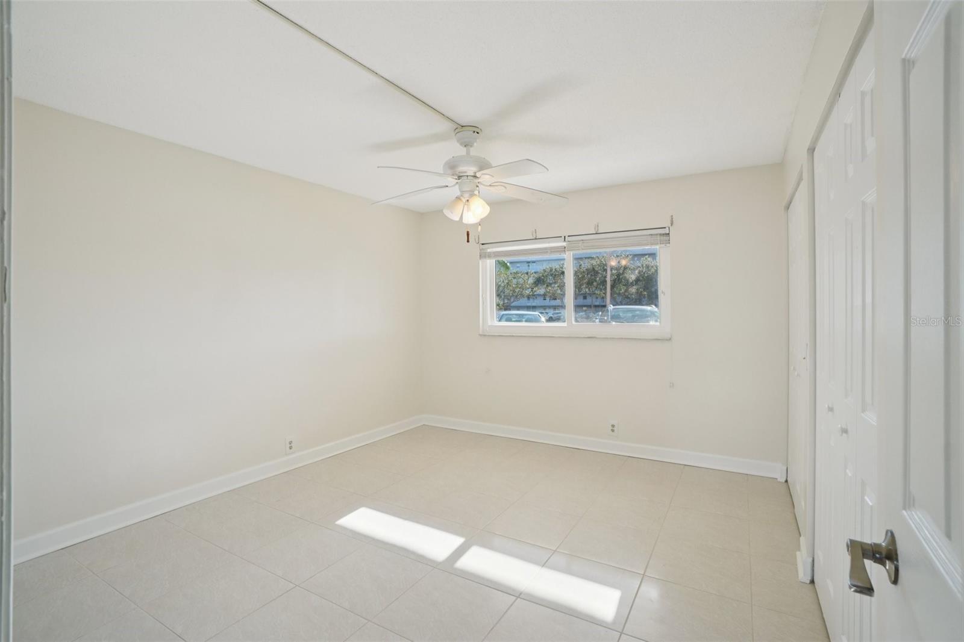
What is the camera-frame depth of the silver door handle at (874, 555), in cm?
57.1
